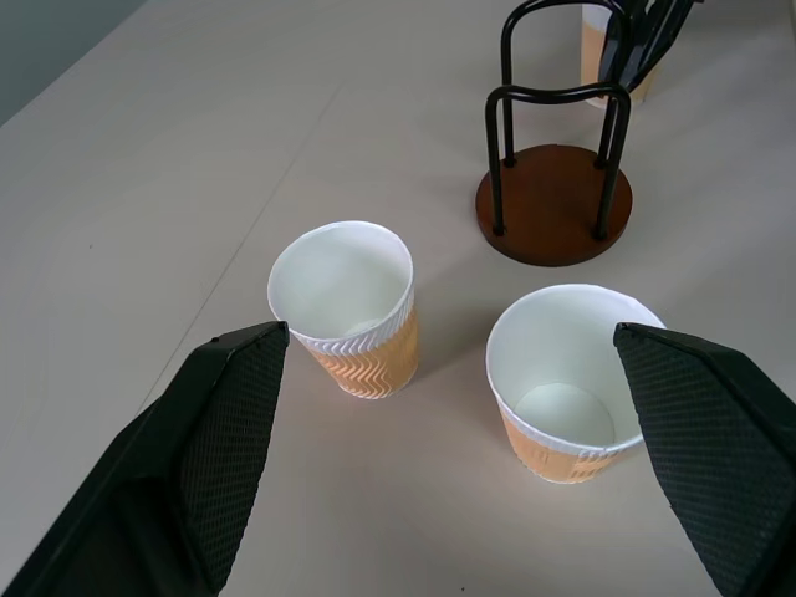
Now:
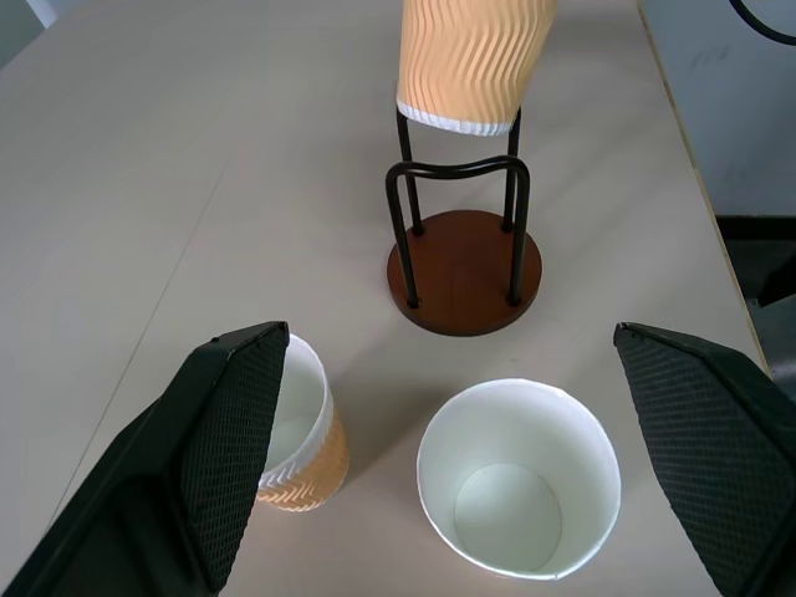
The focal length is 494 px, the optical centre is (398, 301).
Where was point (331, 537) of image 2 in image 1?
[395, 425]
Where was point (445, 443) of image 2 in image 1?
[512, 343]
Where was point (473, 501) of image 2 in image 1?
[531, 413]
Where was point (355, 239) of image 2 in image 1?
[448, 167]
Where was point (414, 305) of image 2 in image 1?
[500, 232]
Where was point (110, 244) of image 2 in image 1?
[225, 157]
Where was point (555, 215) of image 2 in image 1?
[655, 159]
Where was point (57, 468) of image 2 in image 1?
[170, 338]
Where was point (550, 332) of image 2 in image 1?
[632, 271]
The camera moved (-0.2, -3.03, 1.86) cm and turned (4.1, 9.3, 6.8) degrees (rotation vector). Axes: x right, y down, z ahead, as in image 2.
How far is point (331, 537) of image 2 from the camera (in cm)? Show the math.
Same point in image 1: (395, 425)
Lens distortion: small
Corrected for the turn = (395, 425) rotated by (-4.1, -9.3, -6.8) degrees = (331, 469)
Parallax in y = 469 - 537 = -68 px
Pixels from centre = 469 - 301 = 168 px
Depth = (focal length * move down - pixels from centre * move ahead) / parallax = (494 * (-3.03) - 168 * 1.86) / (-68) = (-1496.82 - 312.48) / (-68) = -1809.3 / (-68) = 26.6 cm
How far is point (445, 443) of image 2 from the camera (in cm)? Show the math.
Same point in image 1: (512, 343)
Lens distortion: small
Corrected for the turn = (512, 343) rotated by (-4.1, -9.3, -6.8) degrees = (437, 368)
Parallax in y = 368 - 443 = -75 px
Pixels from centre = 368 - 301 = 67 px
Depth = (focal length * move down - pixels from centre * move ahead) / parallax = (494 * (-3.03) - 67 * 1.86) / (-75) = (-1496.82 - 124.62) / (-75) = -1621.44 / (-75) = 21.6 cm
